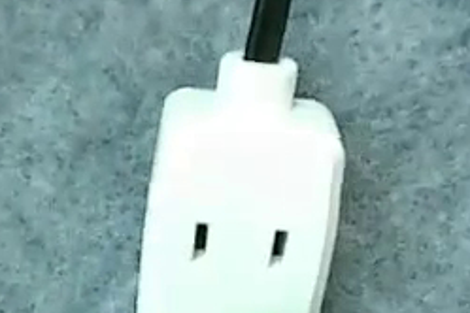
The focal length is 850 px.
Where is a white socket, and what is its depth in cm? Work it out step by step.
Position in the image: (242, 234)
Endpoints: (147, 214), (334, 238)
Size in pixels = √((334 - 147)² + (238 - 214)²) = 189 px
True size ≈ 2.9 cm
Distance = focal length × true size / size in pixels = 850 × 2.9 / 189 = 13.0 cm
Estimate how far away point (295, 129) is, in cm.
12.5
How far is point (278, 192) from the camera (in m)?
0.128
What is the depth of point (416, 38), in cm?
14.5
